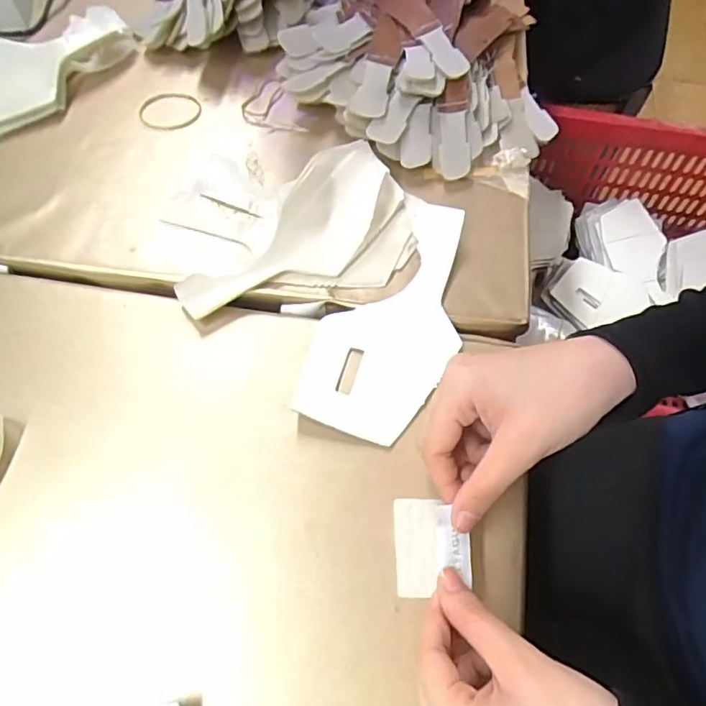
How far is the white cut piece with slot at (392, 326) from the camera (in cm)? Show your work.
Endpoints: (464, 211), (321, 424)
Real size ~ 17.5 cm
Size in pixels = sqrt((464 - 321)**2 + (424 - 211)**2) = 257 px
Focal length ~ 550 px
Distance = focal length * real size / size in pixels = 550 * 17.5 / 257 = 37.5 cm
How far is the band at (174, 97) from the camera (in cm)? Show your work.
Endpoints: (138, 113), (202, 110)
Real size ~ 5.5 cm
Size in pixels = sqrt((202 - 138)**2 + (113 - 110)**2) = 64 px
Distance = focal length * real size / size in pixels = 550 * 5.5 / 64 = 47.3 cm
